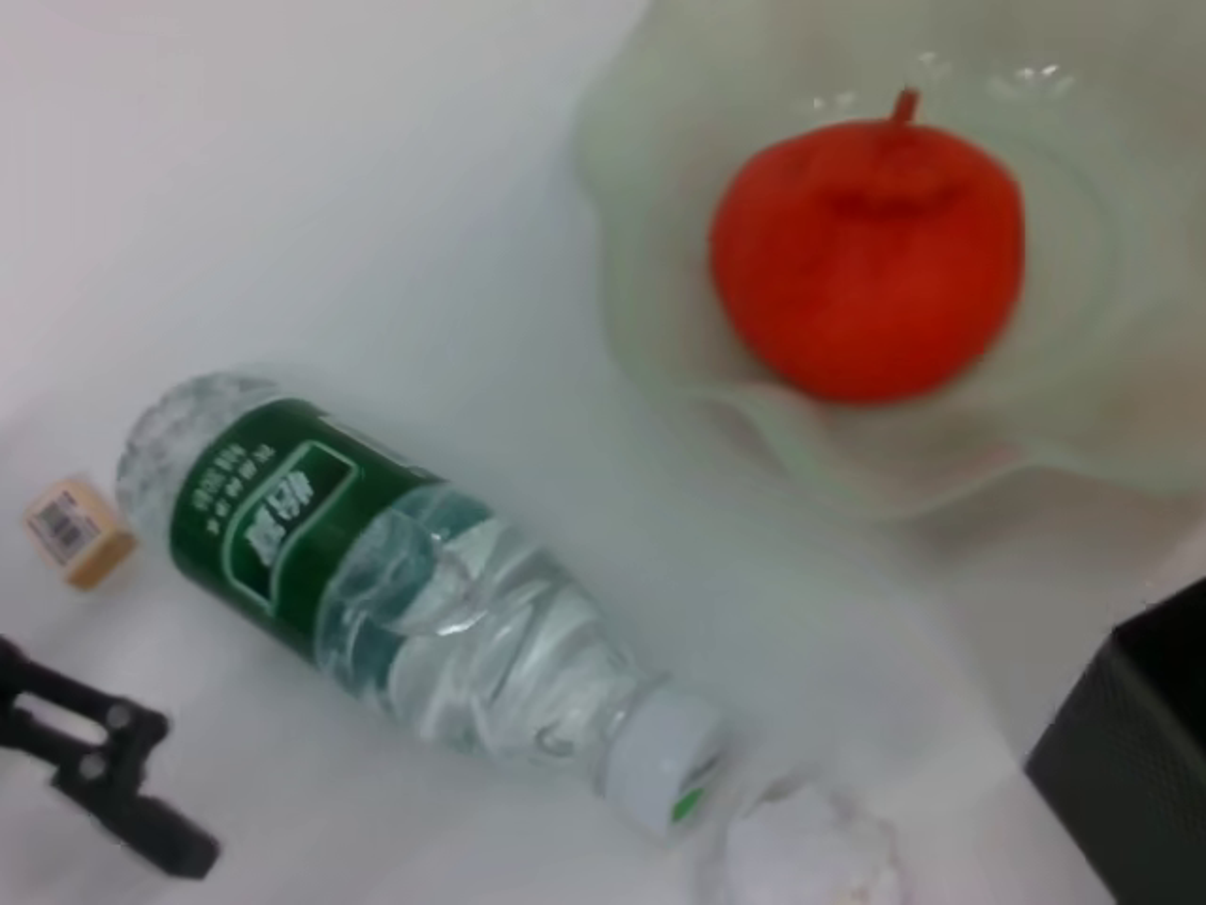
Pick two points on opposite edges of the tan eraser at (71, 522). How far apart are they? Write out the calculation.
Real size ≈ 3.4 cm
Endpoints: (46, 490), (111, 571)
Size in pixels = √((111 − 46)² + (571 − 490)²) = 104 px
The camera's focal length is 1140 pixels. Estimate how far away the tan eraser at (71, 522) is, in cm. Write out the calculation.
Depth = focal length × real size / size in pixels = 1140 × 3.4 / 104 = 37.3 cm
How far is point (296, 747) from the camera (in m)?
0.321
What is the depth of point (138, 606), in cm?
35.1
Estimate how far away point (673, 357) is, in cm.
35.3
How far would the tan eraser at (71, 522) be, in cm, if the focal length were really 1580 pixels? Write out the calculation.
Depth = focal length × real size / size in pixels = 1580 × 3.4 / 104 = 51.7 cm
